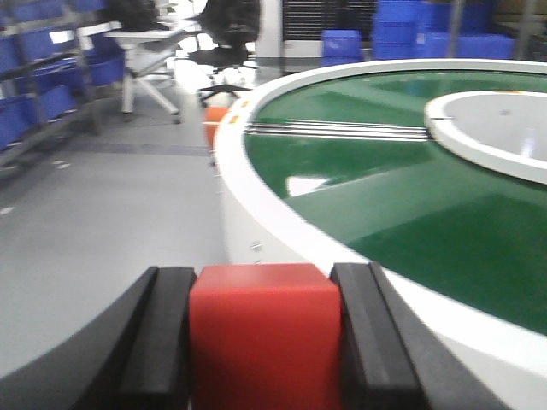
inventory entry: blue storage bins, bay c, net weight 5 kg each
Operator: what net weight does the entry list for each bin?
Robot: the entry lists 5 kg for each bin.
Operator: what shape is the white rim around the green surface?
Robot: curved, rounded band
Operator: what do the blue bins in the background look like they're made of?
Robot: probably plastic
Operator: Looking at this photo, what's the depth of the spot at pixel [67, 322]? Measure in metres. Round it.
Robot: 1.6
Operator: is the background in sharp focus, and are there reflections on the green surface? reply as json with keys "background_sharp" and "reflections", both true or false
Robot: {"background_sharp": false, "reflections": true}
